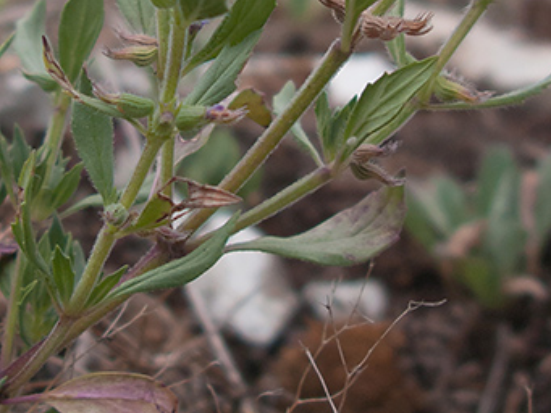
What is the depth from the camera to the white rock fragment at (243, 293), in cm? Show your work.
Opposite edges: (219, 259), (280, 334)
Real size across the view: about 2.4 cm
Apparent size = sqrt((280 - 219)^2 + (334 - 259)^2) = 97 px
Focal length: about 1500 px
Depth = focal length * real size / apparent size = 1500 * 2.4 / 97 = 37.1 cm
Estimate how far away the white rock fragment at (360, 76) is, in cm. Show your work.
Opposite edges: (329, 102), (388, 60)
Real size across the view: about 2.2 cm
Apparent size = sqrt((388 - 329)^2 + (102 - 60)^2) = 72 px
Depth = focal length * real size / apparent size = 1500 * 2.2 / 72 = 45.8 cm
